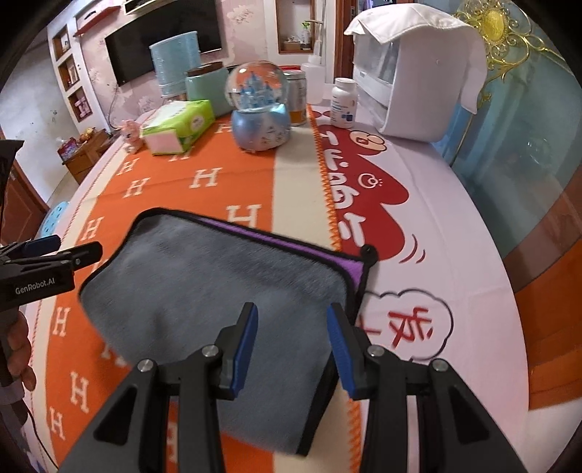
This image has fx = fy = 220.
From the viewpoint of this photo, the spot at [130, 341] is 7 in away.
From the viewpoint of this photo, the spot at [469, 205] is 11 in away.
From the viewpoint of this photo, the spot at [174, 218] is 10 in away.
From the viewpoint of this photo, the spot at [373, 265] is 9 in away.
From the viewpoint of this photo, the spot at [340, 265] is 8 in away.
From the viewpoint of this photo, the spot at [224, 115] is 18 in away.
